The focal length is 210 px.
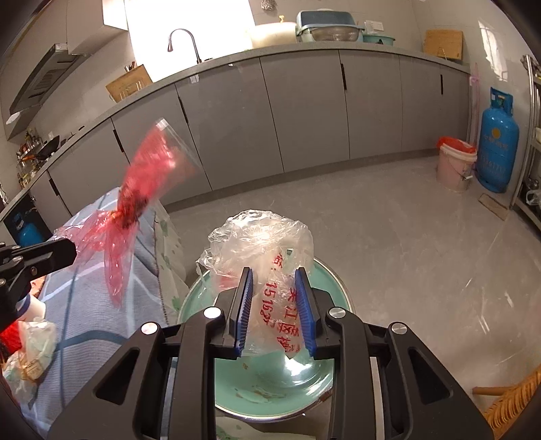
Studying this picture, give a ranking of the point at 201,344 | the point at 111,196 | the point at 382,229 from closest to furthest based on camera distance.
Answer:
the point at 201,344 → the point at 111,196 → the point at 382,229

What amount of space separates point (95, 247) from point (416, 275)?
858 mm

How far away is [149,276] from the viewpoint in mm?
264

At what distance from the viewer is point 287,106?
91.9 centimetres

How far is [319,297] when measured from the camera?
9.3 cm

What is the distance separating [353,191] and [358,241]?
352 millimetres

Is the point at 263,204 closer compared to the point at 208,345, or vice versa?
the point at 208,345

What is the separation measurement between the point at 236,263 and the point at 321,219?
2.722ft

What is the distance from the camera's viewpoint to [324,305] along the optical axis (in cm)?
8.8

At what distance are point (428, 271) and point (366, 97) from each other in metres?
0.912

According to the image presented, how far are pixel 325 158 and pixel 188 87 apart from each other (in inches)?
32.65

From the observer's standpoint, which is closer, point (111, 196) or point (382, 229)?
point (111, 196)

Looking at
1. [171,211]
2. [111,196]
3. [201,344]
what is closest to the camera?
[201,344]

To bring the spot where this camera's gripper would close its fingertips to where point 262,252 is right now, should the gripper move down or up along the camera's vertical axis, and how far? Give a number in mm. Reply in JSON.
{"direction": "up", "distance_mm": 19}

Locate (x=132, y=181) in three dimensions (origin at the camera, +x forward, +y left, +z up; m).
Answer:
(0.108, 0.086, 0.025)

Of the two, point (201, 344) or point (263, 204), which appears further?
point (263, 204)

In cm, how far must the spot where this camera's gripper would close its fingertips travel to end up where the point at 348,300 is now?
11.5

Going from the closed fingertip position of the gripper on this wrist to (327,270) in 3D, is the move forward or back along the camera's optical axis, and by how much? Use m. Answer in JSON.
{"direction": "forward", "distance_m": 0.102}

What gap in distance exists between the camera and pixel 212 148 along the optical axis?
3.324 ft

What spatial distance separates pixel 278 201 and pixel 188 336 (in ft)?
3.394

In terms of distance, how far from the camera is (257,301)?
0.114 m

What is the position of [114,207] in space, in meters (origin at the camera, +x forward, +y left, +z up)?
(0.315, 0.299, 0.027)

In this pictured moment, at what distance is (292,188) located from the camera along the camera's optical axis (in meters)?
1.147

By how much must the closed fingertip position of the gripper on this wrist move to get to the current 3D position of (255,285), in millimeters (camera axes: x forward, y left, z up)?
(-14, 10, 1)

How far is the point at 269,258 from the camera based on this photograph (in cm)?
11.7

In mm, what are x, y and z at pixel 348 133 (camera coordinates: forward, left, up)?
(1034, -433, 494)

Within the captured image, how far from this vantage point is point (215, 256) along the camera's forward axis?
0.135 m
